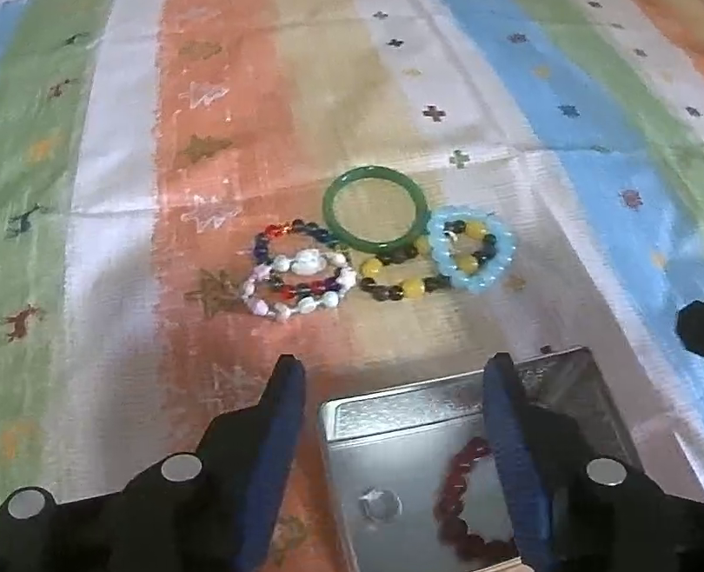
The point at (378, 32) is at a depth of 0.499 metres.
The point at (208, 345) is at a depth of 0.308 metres.
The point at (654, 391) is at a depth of 0.292 metres.
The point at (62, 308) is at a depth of 0.309 metres.
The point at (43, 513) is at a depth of 0.071 metres.
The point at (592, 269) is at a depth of 0.358 metres.
